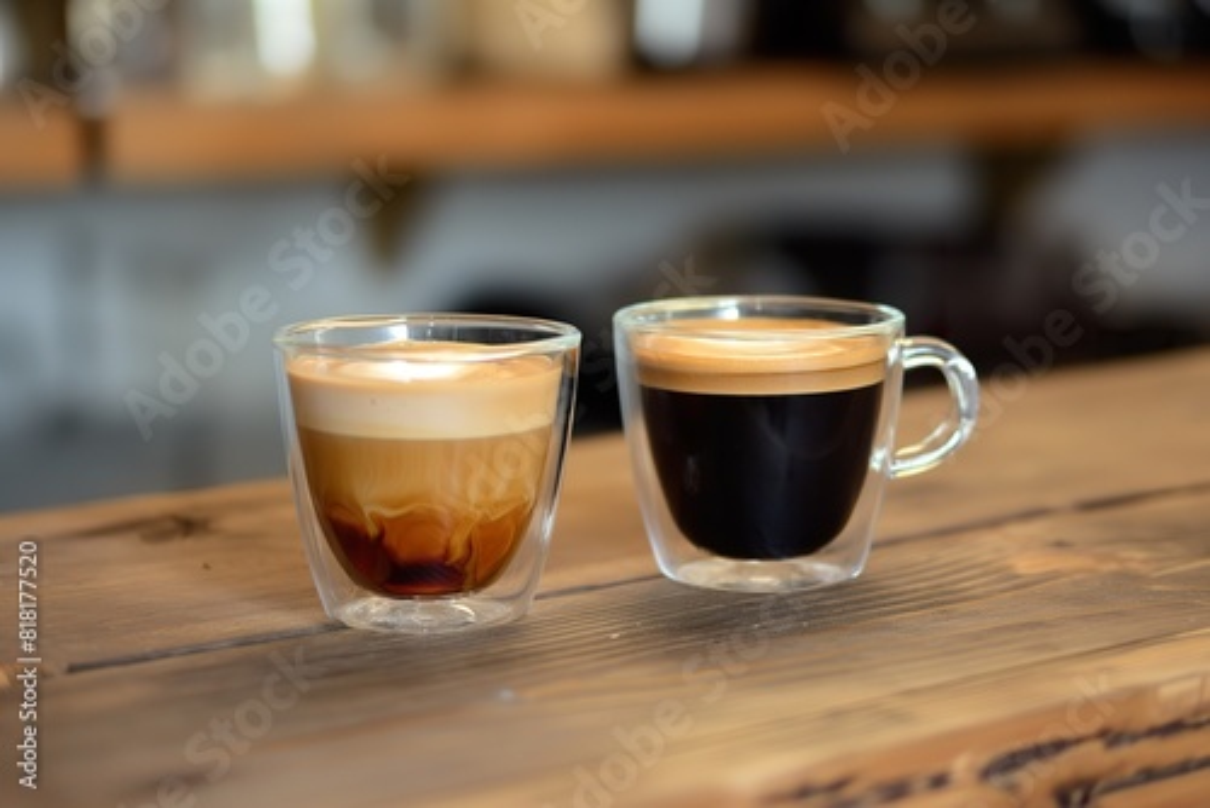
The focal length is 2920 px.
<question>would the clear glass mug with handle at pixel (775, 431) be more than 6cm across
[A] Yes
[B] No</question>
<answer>A</answer>
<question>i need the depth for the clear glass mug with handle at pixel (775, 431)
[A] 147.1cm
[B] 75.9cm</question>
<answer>B</answer>
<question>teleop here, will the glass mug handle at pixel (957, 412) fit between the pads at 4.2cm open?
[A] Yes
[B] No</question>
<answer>A</answer>
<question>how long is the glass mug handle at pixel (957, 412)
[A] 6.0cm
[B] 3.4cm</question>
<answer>B</answer>
